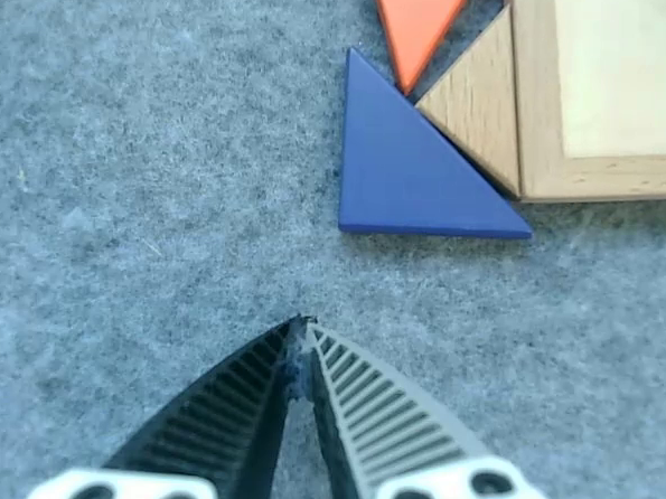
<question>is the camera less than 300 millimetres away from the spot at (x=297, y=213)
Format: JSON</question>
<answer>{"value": true}</answer>
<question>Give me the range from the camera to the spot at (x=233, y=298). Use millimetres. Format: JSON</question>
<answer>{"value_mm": 132}</answer>
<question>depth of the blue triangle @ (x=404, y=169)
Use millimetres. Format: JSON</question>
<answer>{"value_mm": 118}</answer>
